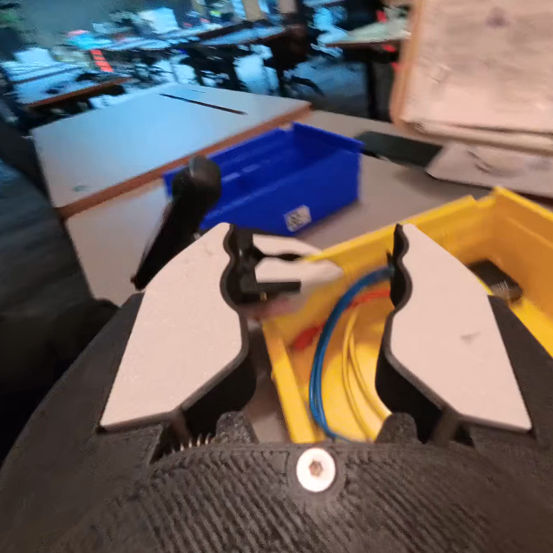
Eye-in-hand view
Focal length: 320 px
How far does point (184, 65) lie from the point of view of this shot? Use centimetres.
439.3
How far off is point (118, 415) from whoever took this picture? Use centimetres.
6.8
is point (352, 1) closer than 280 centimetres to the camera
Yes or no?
no
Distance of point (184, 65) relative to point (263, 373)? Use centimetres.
519.8
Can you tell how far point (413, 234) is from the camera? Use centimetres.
11.1
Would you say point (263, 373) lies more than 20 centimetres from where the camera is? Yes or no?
yes
